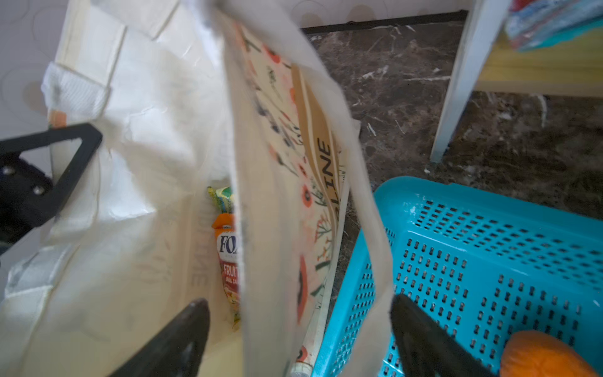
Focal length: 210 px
<question>Of the two, the spot at pixel [454, 156] and the spot at pixel [194, 314], which is closest to the camera?
[A] the spot at pixel [194, 314]
[B] the spot at pixel [454, 156]</question>
<answer>[A]</answer>
<question>I'd like the distance from the camera to the spot at pixel [114, 132].
[A] 14.1 in
[B] 8.2 in
[C] 24.3 in
[D] 41.9 in</question>
<answer>[B]</answer>
<question>Next, the distance between the spot at pixel [150, 90] and the spot at pixel [194, 314].
[A] 1.9 in
[B] 1.0 in
[C] 7.8 in
[D] 3.9 in</question>
<answer>[C]</answer>
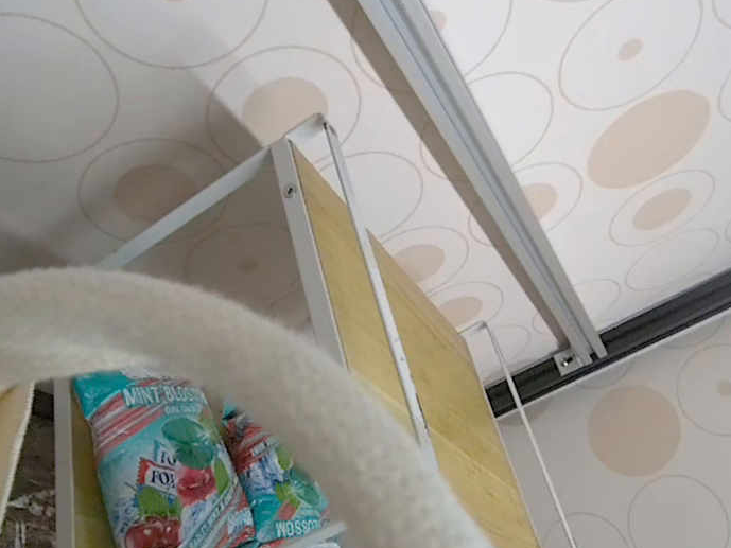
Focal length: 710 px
<question>Of the two, the spot at pixel [112, 509] and the spot at pixel [485, 9], which is closest to the camera?
[A] the spot at pixel [112, 509]
[B] the spot at pixel [485, 9]</question>
<answer>[A]</answer>
<question>I'd like the distance from the camera to the spot at pixel [598, 170].
[A] 12.3 in
[B] 24.5 in
[C] 48.9 in</question>
<answer>[B]</answer>
<question>Next, the distance between the spot at pixel [518, 406] and the spot at pixel [393, 143].
[A] 18.1 in
[B] 10.1 in</question>
<answer>[A]</answer>
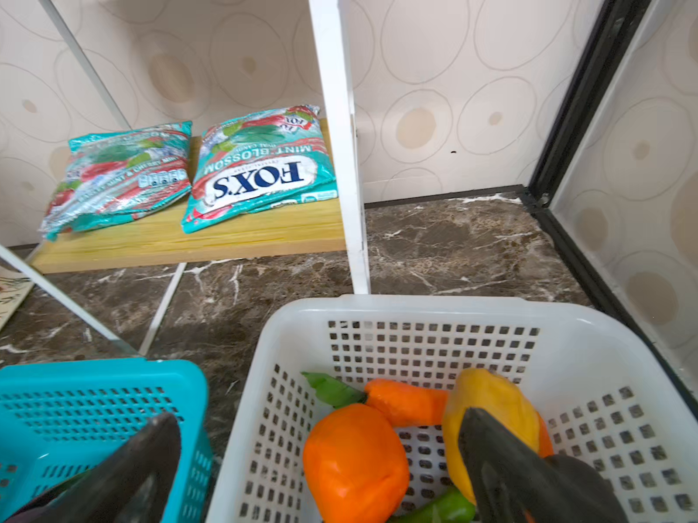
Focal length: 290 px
<question>Of the two, the spot at pixel [232, 176] and the spot at pixel [544, 476], which is closest to the camera?
[A] the spot at pixel [232, 176]
[B] the spot at pixel [544, 476]</question>
<answer>[B]</answer>
<question>I'd like the distance from the camera to the spot at pixel [525, 354].
[A] 29.5 in
[B] 5.9 in
[C] 10.1 in
[D] 17.2 in</question>
<answer>[C]</answer>
<question>Next, the distance between the spot at pixel [667, 300] and the spot at pixel [406, 174].
[A] 8.5 in
[B] 33.5 in
[C] 13.4 in
[D] 21.2 in</question>
<answer>[C]</answer>
